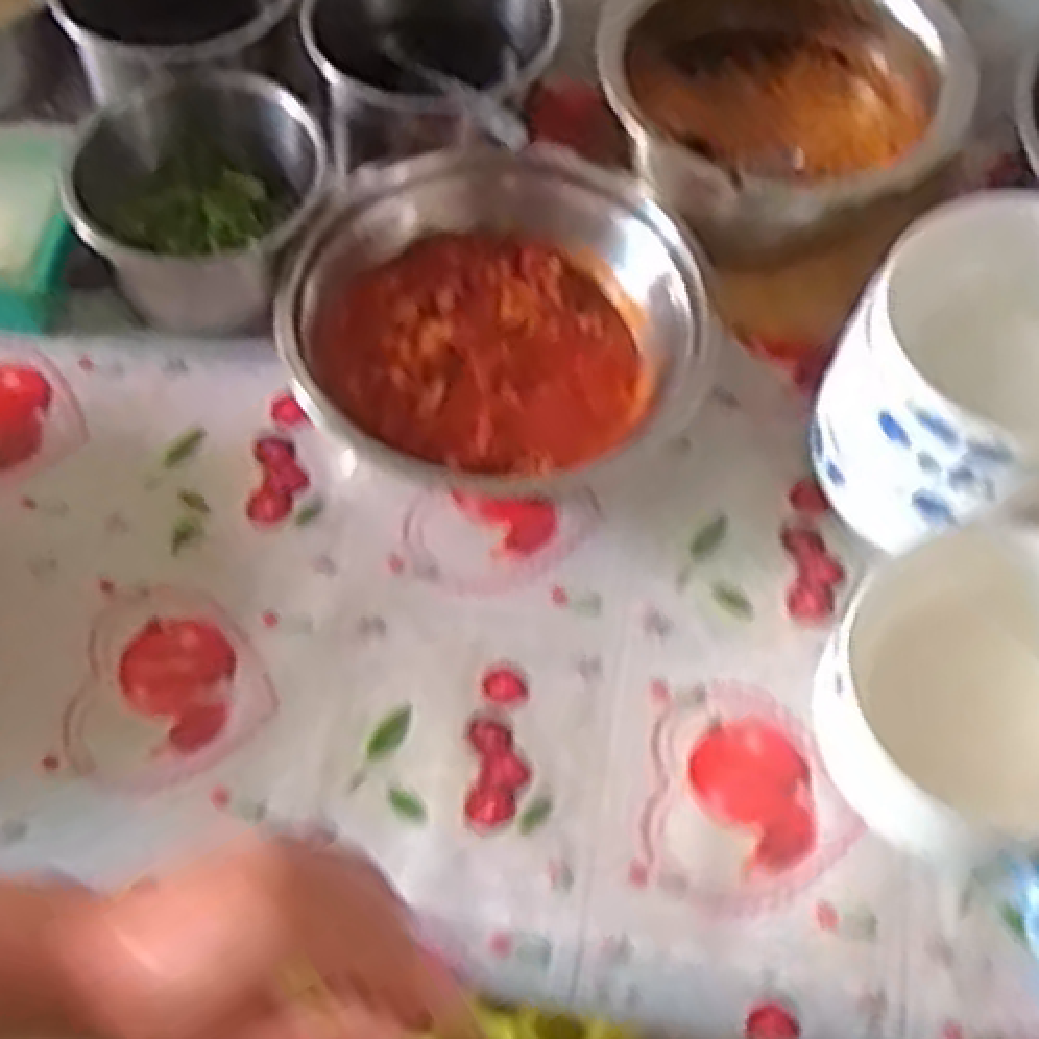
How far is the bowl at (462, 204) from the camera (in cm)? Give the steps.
Edges: (272, 323), (717, 323)
Real size ≈ 25.5 cm
Size in pixels = 717 − 272 = 445 px
Focal length ≈ 1370 px
Distance from the camera = focal length × real size ÷ size in pixels = 1370 × 25.5 ÷ 445 = 78.5 cm
